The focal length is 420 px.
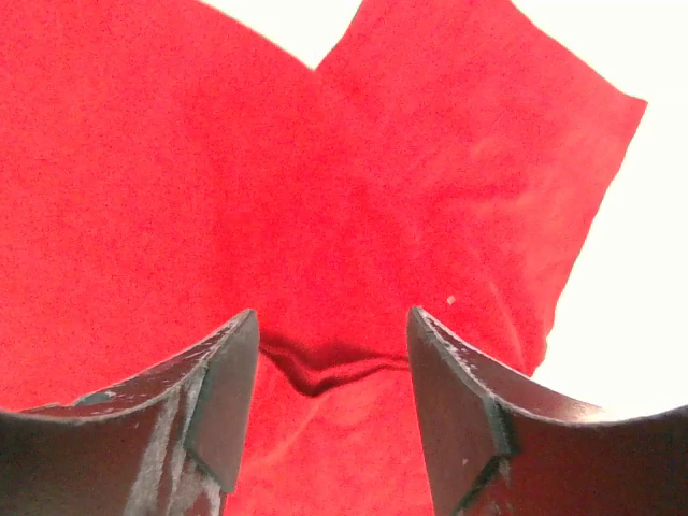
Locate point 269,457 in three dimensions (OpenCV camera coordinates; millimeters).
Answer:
(-39, 102, 217)

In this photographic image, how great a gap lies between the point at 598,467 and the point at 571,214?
25.3 centimetres

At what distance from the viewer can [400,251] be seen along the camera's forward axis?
227 millimetres

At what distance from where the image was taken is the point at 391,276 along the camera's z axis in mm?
227

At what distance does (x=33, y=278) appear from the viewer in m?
0.173

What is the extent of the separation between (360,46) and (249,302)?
0.136 meters

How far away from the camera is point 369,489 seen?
9.47 inches

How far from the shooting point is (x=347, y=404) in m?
0.228

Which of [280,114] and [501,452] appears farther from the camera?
[280,114]

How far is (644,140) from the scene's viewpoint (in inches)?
10.90

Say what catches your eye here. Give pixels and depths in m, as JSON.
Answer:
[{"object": "small wrinkle", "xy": [323, 372], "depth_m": 0.221}, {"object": "sleeve", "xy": [517, 161], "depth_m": 0.243}]

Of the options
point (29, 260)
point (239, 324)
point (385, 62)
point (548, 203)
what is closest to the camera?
point (239, 324)

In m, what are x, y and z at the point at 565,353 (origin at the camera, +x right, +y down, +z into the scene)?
(0.147, 0.061, 0.277)

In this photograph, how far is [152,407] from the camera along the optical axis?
0.220 ft

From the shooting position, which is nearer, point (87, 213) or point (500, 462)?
point (500, 462)

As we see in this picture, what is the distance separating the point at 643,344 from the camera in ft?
0.976

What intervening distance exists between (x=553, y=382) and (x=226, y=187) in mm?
238

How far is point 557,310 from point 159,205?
24.0cm
